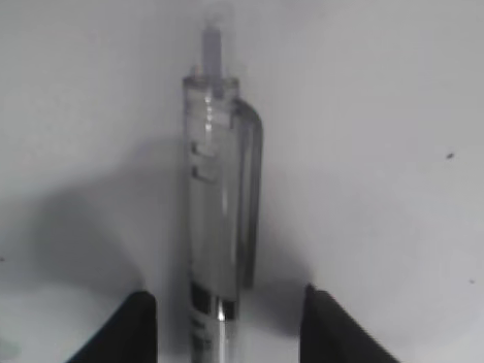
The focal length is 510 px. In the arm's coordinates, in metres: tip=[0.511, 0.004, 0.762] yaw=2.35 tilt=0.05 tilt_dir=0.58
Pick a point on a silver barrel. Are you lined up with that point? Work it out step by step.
Silver barrel: at (218, 273)
Where the gripper would land: (230, 327)
Gap right in the image ≈ -0.003 m
Gap up in the image ≈ 0.018 m
Image right, in the arm's axes = (cos(yaw), sin(yaw)) = (cos(2.35), sin(2.35)) = (-0.703, 0.711)
Image up, in the arm's axes = (-sin(yaw), cos(yaw)) = (-0.711, -0.703)
Move = gap right × image right + gap up × image up = -0.003 × (-0.703, 0.711) + 0.018 × (-0.711, -0.703) = (-0.011, -0.015) m
Goal = tip + move = (0.511, 0.004) + (-0.011, -0.015) = (0.500, -0.011) m
Length of the move = √((-0.011)² + (-0.015)²) = 0.019 m
Lined up (within 0.02 m)? 0.019 < 0.02, so yes
